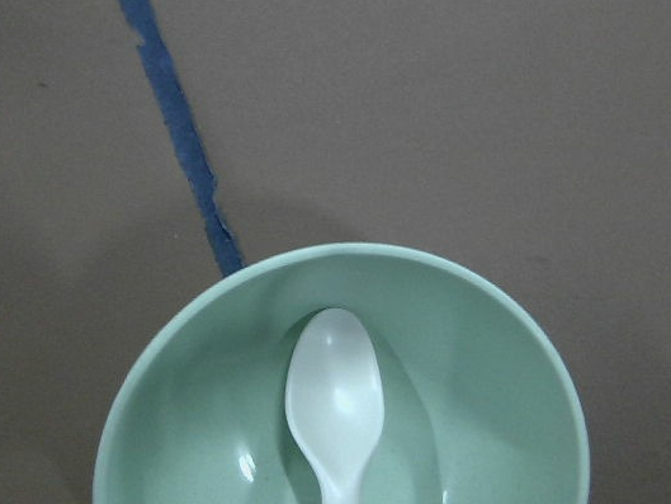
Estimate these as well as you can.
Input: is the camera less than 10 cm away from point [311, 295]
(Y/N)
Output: N.
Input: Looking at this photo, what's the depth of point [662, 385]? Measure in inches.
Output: It's about 9.0 in away.
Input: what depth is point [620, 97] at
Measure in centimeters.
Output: Roughly 22.0 cm.
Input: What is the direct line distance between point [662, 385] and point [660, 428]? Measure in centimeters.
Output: About 1.7 cm, straight-line.
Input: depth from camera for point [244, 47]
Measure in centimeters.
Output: Estimated at 19.8 cm.
